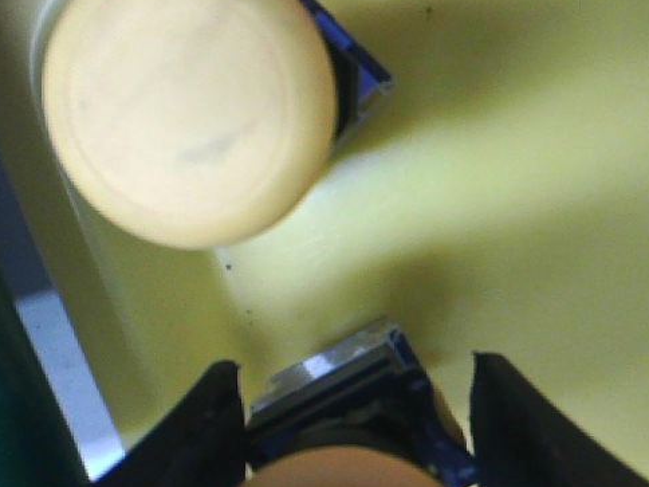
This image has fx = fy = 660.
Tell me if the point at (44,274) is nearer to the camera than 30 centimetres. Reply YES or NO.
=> YES.
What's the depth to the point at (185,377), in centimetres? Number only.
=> 15.3
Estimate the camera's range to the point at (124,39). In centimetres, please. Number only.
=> 8.2
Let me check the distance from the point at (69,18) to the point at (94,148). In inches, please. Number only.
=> 0.6
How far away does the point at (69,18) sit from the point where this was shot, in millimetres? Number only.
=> 83
